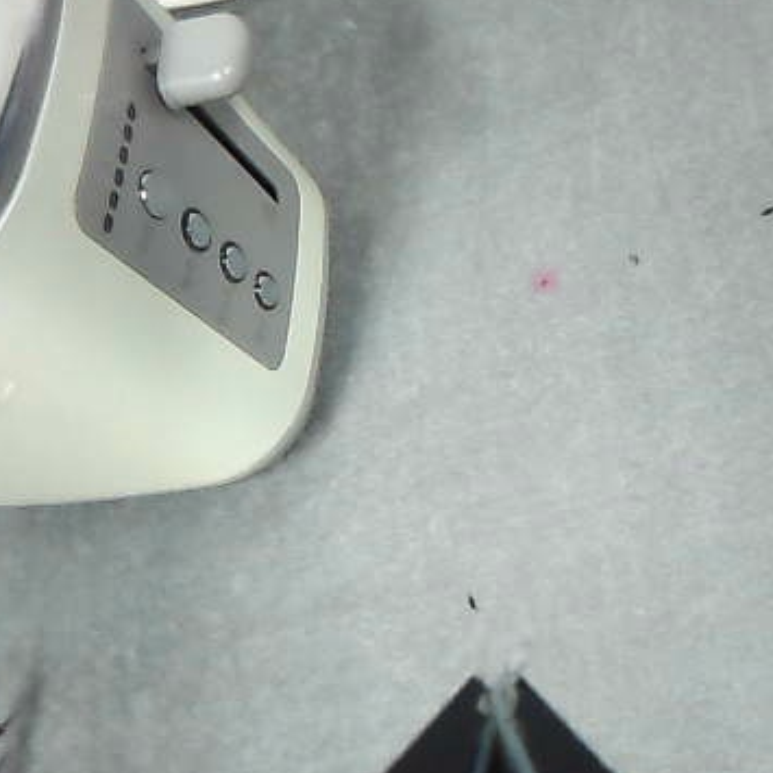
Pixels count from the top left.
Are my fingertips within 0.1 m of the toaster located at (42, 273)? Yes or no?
No.
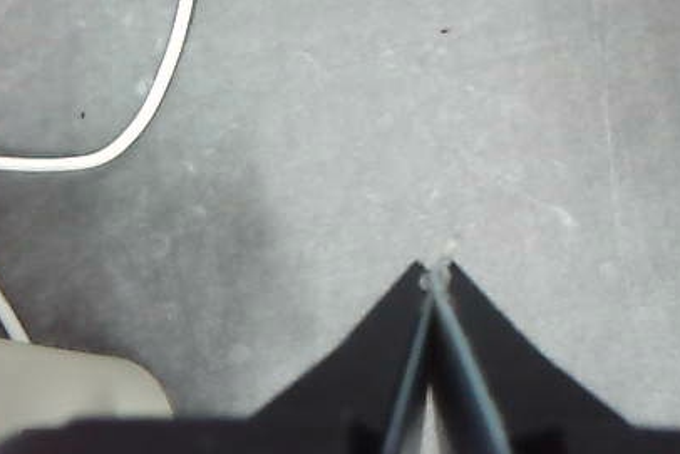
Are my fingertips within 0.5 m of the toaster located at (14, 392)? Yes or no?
Yes.
